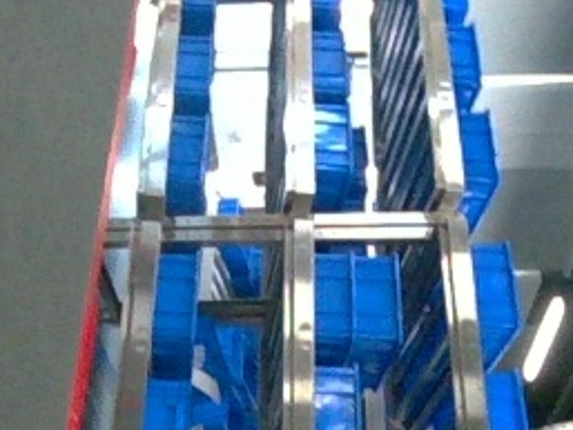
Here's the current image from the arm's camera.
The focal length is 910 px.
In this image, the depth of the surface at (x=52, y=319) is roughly 549 millimetres.
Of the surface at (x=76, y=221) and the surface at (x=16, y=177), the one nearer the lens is the surface at (x=16, y=177).
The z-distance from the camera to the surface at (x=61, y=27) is 592 millimetres.
